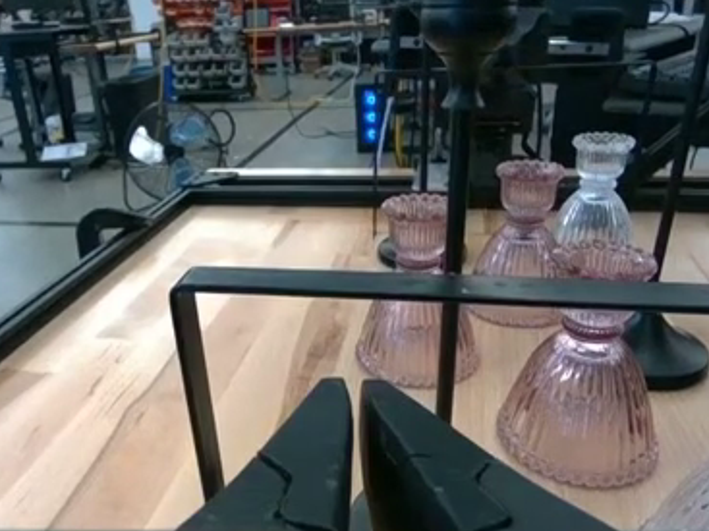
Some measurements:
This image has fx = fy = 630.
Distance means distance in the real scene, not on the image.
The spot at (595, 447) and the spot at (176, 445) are two hundred seven millimetres apart.
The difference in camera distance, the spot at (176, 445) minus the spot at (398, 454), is two hundred forty-eight millimetres.
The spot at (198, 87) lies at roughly three thousand eight hundred two millimetres from the camera.
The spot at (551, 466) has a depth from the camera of two hundred seventy-five millimetres.
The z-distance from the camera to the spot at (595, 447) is two hundred seventy-four millimetres.
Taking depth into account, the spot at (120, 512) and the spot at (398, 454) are two hundred fifty-seven millimetres apart.
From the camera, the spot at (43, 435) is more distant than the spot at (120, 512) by forty-five millimetres.
